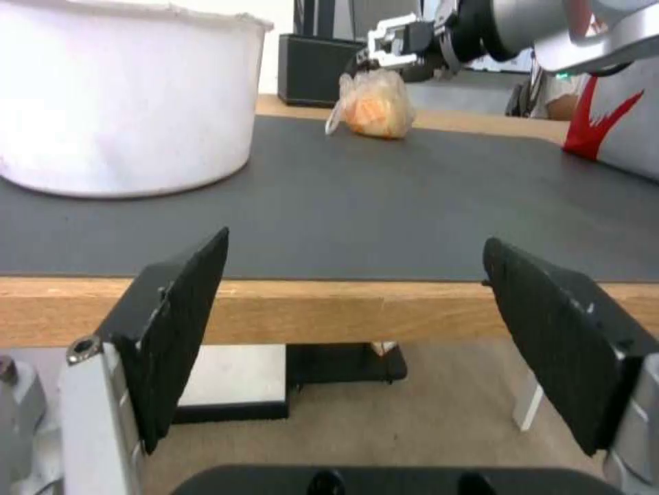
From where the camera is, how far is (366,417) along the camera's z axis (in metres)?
1.117

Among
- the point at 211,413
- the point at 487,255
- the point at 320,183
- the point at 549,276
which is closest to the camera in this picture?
the point at 549,276

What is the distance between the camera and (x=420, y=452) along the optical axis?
3.404ft

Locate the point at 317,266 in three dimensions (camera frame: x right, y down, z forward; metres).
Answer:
(-0.007, 0.008, 0.208)

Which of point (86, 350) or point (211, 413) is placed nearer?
point (86, 350)

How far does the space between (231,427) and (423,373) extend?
71.3cm

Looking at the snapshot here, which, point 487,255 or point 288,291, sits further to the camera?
point 288,291

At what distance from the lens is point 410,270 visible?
0.214 metres

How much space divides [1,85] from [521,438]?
135.6cm

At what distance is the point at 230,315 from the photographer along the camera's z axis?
0.630 ft

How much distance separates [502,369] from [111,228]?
1457mm

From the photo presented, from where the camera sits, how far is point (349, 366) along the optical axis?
3.962ft

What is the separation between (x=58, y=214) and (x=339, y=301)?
0.196 meters

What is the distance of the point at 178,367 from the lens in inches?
3.62

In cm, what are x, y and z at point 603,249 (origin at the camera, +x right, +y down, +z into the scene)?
(21.5, 0.0, 25.9)

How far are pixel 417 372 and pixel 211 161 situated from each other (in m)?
1.183

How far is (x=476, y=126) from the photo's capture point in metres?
0.646

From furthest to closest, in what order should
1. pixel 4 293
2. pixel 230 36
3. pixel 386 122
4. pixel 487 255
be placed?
pixel 386 122
pixel 230 36
pixel 4 293
pixel 487 255

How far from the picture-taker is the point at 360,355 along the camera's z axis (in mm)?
1250

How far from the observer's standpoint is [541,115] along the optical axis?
76.07 inches

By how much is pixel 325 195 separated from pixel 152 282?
21.1 cm

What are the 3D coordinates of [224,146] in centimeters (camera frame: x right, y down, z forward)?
(-8.6, -6.3, 27.2)
